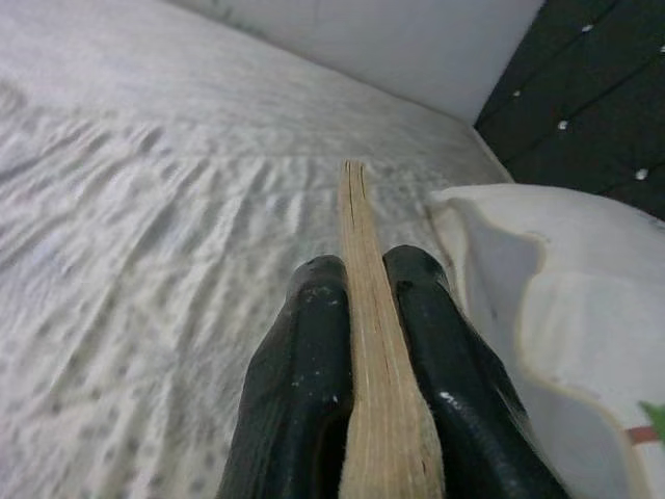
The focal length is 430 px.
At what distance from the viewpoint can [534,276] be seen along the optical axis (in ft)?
1.32

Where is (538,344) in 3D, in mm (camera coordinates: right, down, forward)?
(171, 81, 355)

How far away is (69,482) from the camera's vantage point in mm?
230

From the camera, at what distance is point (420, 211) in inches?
26.94

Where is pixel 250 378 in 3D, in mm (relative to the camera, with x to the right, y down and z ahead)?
(-13, 21, 67)

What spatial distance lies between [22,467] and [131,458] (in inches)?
2.08

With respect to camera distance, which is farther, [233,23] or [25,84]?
[233,23]

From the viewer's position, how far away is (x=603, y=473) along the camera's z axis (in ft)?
0.86

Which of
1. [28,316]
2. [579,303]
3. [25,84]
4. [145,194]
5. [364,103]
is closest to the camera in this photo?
[28,316]

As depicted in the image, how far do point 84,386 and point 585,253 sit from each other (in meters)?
0.43

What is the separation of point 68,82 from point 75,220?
31.8 cm

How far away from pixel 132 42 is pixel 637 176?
933 millimetres

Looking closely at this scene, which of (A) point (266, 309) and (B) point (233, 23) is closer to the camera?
(A) point (266, 309)

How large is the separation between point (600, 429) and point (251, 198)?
41.3 cm

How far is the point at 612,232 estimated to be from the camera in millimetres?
429

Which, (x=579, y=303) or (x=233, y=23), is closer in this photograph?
(x=579, y=303)

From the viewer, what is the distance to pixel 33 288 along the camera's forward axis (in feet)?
1.03

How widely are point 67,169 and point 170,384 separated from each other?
0.28 metres

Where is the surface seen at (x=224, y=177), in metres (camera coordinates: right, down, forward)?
(-0.141, -0.091, 0.541)

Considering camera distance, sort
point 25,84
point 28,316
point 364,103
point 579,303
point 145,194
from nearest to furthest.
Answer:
point 28,316 < point 579,303 < point 145,194 < point 25,84 < point 364,103

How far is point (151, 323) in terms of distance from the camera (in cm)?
32.8

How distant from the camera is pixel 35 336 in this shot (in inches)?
11.28

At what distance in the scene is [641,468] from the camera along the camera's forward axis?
0.25 metres
